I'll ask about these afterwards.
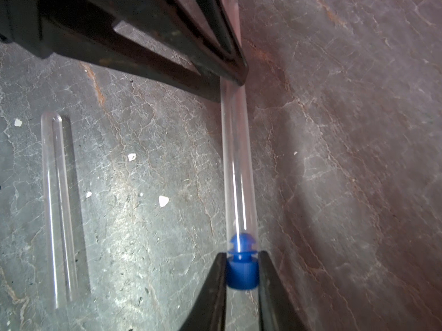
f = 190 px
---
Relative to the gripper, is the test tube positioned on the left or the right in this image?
left
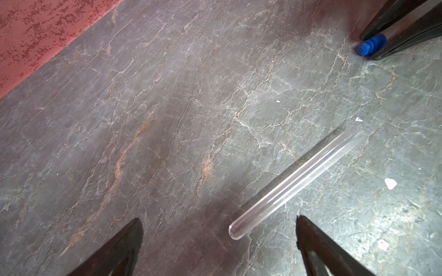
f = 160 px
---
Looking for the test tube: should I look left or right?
right
